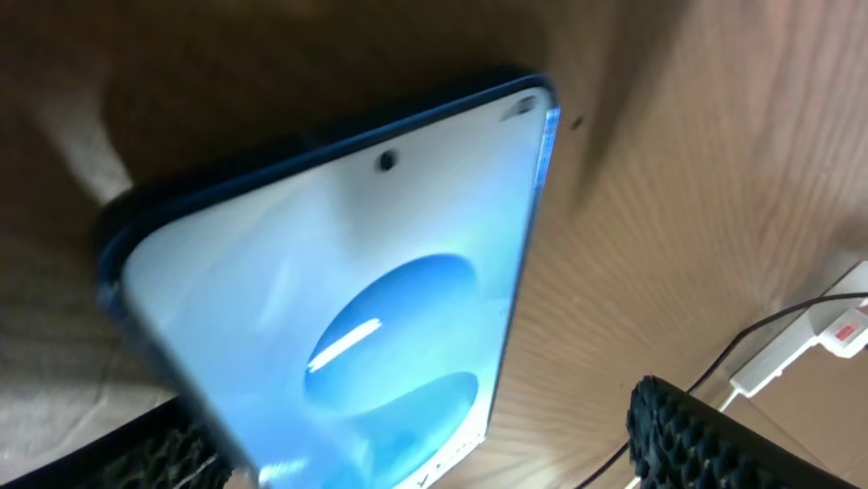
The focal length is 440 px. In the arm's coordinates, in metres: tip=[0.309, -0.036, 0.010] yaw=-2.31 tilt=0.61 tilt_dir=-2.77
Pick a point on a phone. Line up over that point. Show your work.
Phone: at (312, 265)
Spot straight below the gripper: (402, 354)
Error right in the picture: about -0.015 m
Error up in the picture: about 0.038 m
Picture right, in the arm's axes = (cos(yaw), sin(yaw)) = (cos(-2.31), sin(-2.31)) = (-0.674, -0.739)
Picture up, in the arm's axes = (-sin(yaw), cos(yaw)) = (0.739, -0.674)
Move = error right * picture right + error up * picture up = -0.015 * (-0.674, -0.739) + 0.038 * (0.739, -0.674) = (0.038, -0.015) m
New position = tip + move = (0.309, -0.036) + (0.038, -0.015) = (0.347, -0.051) m
Length of the move = sqrt(0.038^2 + (-0.015)^2) = 0.041 m
Lined up before moving (within 0.02 m)? 0.041 >= 0.02, so no
